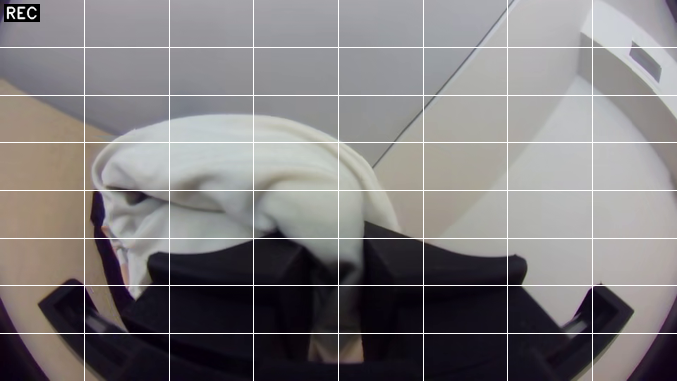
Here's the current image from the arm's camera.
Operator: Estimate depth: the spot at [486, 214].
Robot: 1.169 m.
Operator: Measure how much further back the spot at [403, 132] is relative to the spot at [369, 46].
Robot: 0.192 m.
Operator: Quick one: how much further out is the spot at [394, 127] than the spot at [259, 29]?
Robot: 0.253 m.
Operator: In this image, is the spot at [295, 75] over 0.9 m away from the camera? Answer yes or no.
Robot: No.
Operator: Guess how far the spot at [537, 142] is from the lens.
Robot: 1.034 m.
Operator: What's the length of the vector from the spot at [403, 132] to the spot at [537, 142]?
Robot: 1.070 m.
